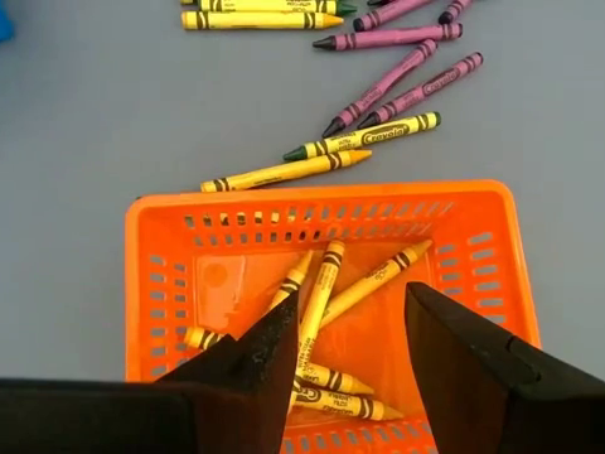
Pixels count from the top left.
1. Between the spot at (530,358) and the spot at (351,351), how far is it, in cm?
roughly 14 cm
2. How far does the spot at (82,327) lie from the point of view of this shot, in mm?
roughly 191 mm
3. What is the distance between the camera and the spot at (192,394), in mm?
roughly 36 mm
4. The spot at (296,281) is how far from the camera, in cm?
roughly 20 cm
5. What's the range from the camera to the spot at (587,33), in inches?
roughly 10 in
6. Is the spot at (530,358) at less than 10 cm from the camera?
yes
